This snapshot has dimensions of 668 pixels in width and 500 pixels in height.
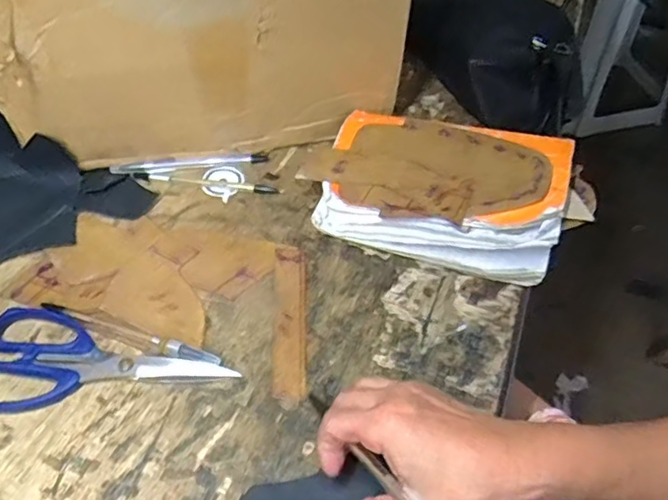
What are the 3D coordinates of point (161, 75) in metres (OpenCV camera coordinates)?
(-0.138, -0.140, 0.472)

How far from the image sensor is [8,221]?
0.51 meters

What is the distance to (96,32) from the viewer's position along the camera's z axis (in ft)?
1.43

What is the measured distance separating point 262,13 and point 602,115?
1518 millimetres

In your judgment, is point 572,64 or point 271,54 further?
point 572,64

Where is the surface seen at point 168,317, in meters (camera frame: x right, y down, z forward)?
(-0.127, 0.052, 0.454)

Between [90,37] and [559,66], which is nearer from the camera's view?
[90,37]

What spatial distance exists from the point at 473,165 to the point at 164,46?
0.861 ft

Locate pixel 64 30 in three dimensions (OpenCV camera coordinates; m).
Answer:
(-0.197, -0.160, 0.430)

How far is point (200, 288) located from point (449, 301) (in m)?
0.20

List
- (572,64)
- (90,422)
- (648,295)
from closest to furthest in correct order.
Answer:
(90,422) → (572,64) → (648,295)

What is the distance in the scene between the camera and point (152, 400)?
16.26 inches

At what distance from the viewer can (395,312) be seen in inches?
18.22

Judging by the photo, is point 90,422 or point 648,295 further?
point 648,295

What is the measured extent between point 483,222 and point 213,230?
0.752ft

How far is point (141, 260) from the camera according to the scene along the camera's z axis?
48.9 cm

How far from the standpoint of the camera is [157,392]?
41.7cm

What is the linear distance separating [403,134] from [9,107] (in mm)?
328

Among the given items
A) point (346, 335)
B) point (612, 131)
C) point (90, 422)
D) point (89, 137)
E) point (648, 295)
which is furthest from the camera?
point (612, 131)

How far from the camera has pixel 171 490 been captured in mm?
373

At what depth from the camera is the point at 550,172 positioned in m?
0.47

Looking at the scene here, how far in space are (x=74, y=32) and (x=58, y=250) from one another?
0.18 m

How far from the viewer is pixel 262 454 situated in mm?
389
